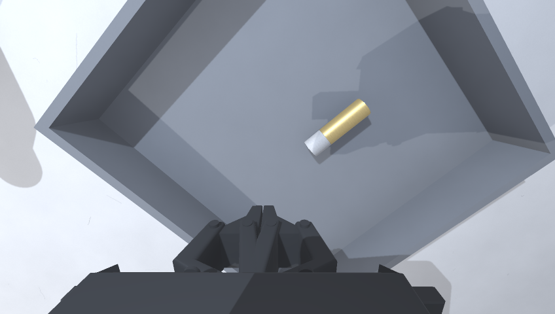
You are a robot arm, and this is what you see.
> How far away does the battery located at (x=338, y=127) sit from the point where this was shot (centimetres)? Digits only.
15.2
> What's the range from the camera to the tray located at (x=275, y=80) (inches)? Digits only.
6.1
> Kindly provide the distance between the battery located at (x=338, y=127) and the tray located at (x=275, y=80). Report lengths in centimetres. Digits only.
5.6
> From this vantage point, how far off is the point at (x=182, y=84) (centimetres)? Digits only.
15.3
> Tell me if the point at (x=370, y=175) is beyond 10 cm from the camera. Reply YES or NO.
YES
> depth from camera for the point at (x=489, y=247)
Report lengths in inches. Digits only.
8.3
